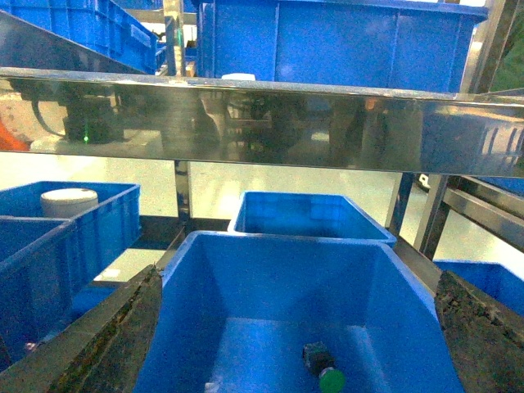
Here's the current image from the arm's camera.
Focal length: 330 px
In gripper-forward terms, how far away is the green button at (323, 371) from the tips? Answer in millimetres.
205
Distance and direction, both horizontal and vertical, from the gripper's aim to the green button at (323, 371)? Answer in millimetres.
68 to the right, 370 down
